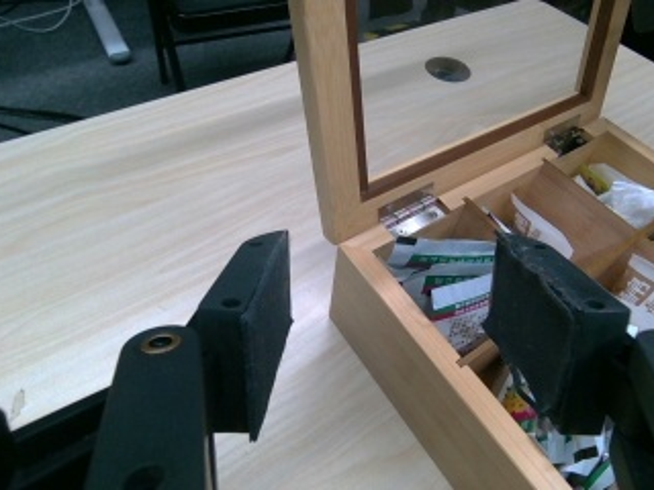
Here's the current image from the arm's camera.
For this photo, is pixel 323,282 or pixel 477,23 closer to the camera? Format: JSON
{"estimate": "pixel 477,23"}
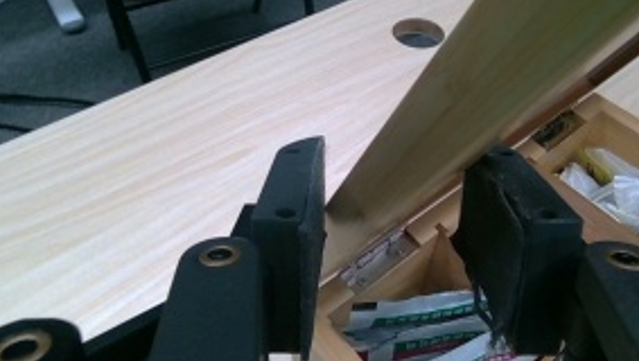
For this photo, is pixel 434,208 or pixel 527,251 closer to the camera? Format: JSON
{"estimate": "pixel 527,251"}
